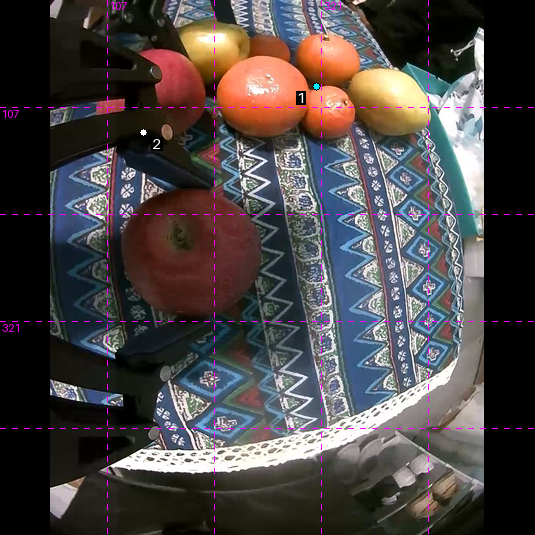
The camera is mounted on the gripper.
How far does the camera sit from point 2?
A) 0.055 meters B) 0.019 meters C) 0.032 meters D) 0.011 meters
A)
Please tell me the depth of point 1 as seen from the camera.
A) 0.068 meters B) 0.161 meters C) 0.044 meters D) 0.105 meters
B)
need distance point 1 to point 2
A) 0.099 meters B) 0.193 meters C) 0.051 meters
B)
